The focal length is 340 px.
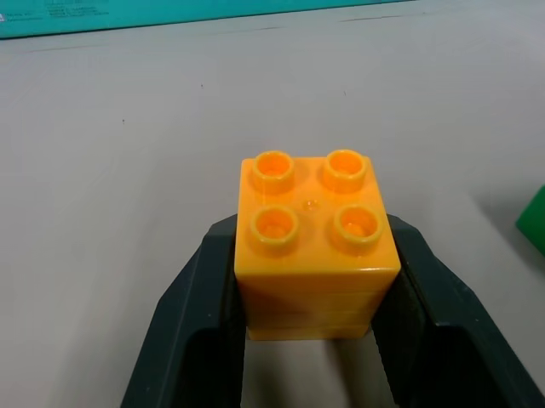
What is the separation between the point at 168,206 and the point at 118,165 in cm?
3.6

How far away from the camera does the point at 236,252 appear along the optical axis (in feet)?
0.223

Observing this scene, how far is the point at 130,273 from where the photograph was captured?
0.106m

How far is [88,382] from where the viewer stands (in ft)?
0.277

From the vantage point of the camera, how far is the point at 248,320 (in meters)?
0.082

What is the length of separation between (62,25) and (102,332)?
251 mm

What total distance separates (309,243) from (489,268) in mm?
71

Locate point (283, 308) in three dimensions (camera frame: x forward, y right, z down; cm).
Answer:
(7.7, 0.3, 2.4)

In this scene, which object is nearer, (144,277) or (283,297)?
(283,297)

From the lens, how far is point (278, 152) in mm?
80

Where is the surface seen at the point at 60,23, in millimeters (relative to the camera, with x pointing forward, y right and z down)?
(244, -155, -134)

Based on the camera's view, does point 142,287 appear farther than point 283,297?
Yes

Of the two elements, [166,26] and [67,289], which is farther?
[166,26]

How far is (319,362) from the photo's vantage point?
3.22 inches

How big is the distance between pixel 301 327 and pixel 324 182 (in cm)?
3.8

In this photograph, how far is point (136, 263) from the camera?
0.109 metres

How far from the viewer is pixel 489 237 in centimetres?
11.1

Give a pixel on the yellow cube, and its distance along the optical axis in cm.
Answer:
[315,243], 6.8 cm
